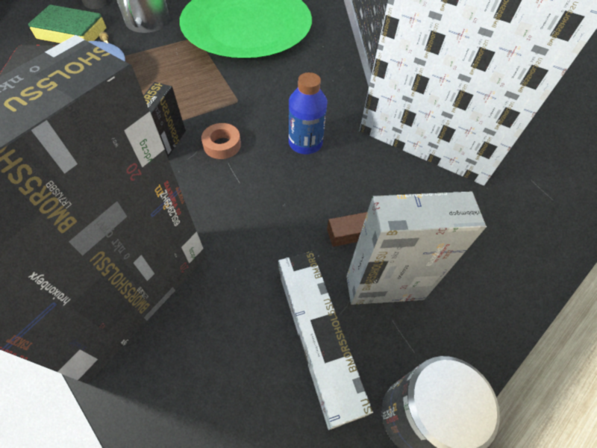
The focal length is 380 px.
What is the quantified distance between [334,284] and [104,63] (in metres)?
0.338

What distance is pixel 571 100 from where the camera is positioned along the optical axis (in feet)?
2.221

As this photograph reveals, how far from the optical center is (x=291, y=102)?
0.530 metres

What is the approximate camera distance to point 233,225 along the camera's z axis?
518 mm

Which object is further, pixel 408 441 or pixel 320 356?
pixel 320 356

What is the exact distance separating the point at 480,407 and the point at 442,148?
1.206ft

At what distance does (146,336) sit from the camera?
17.12 inches

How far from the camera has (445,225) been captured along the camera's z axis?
320 mm

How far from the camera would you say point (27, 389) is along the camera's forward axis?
1.028 metres

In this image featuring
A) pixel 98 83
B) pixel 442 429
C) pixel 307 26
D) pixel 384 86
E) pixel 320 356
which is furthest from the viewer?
pixel 307 26

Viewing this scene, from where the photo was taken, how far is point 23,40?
72.7 centimetres

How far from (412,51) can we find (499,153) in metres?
0.181

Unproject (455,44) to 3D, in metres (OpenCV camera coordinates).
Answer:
(0.183, -0.209, 0.440)

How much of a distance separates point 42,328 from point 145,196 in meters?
0.134

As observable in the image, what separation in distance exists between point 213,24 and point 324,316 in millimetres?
649

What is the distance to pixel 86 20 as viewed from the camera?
2.353 ft

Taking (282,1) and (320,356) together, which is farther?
(282,1)

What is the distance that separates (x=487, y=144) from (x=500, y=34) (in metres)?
0.148

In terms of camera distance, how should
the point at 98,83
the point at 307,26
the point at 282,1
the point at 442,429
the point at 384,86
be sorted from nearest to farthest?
the point at 98,83
the point at 442,429
the point at 384,86
the point at 307,26
the point at 282,1

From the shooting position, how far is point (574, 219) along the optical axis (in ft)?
1.768

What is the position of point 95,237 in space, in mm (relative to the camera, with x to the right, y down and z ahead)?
(-164, 11, 306)

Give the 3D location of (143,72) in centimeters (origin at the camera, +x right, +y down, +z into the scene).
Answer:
(-28.1, -27.4, 68.5)

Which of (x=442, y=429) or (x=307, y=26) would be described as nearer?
(x=442, y=429)
